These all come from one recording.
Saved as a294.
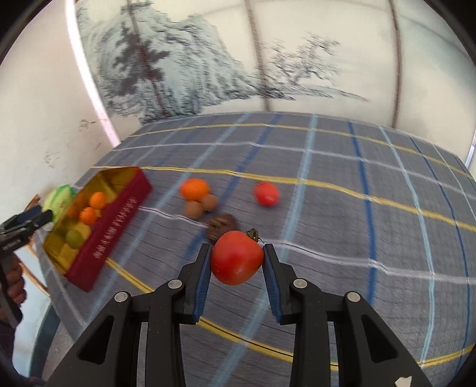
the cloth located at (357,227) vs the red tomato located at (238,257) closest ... the red tomato
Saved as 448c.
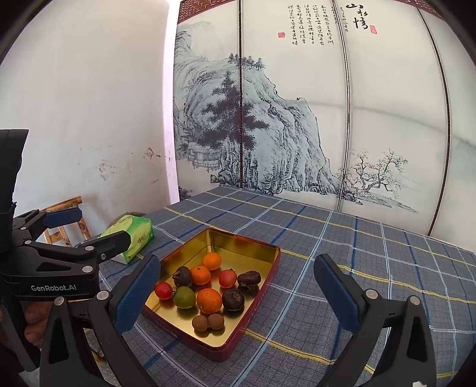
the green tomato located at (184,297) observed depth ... 247 mm
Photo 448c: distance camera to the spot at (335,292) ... 76 mm
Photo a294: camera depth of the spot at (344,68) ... 396 mm
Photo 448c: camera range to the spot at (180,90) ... 929 mm
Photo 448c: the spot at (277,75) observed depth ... 660 mm
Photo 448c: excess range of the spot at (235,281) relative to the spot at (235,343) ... 129 mm
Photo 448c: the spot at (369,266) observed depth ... 329 mm
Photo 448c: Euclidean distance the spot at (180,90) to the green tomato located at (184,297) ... 1105 mm
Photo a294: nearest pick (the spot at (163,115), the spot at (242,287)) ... the spot at (242,287)
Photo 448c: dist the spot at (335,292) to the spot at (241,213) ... 534 mm
